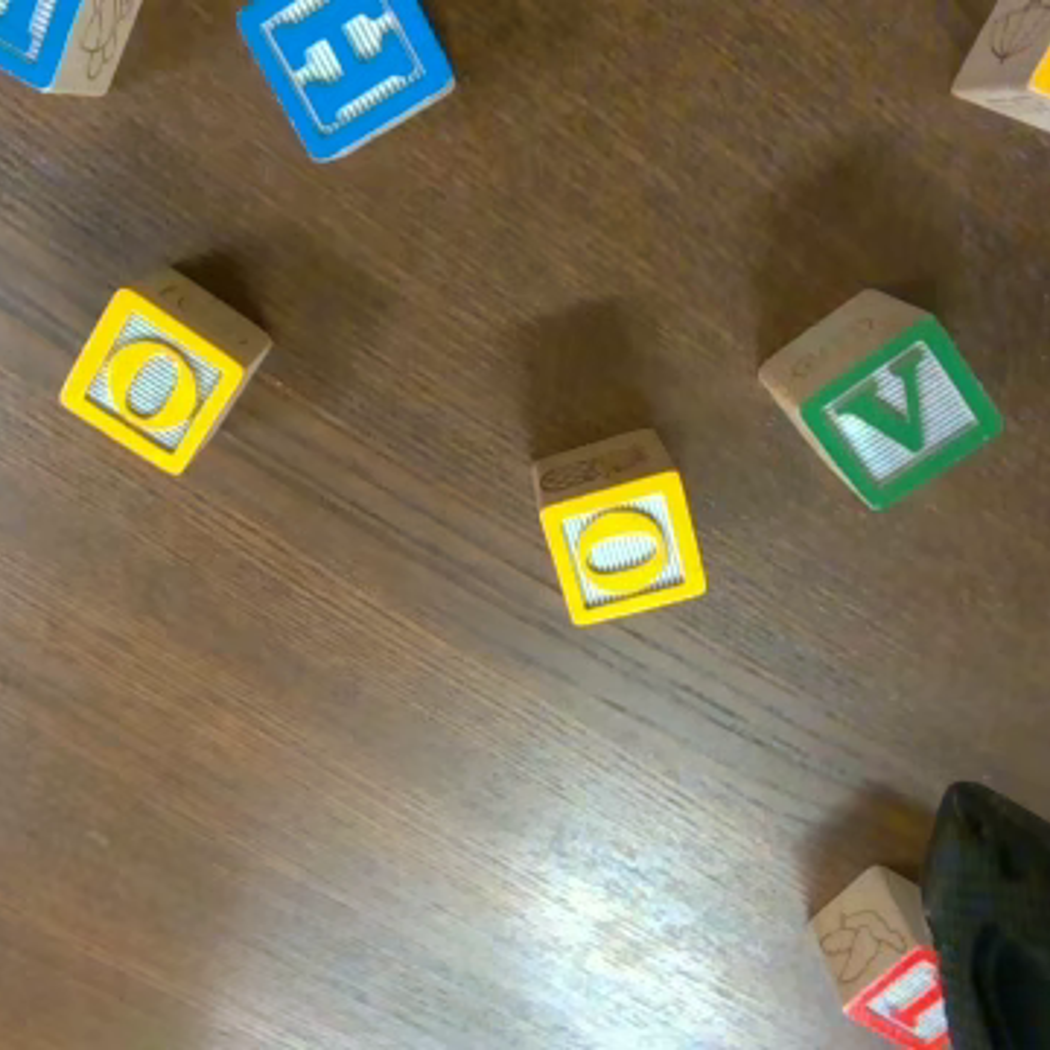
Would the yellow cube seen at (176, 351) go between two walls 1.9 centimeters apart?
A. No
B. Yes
A
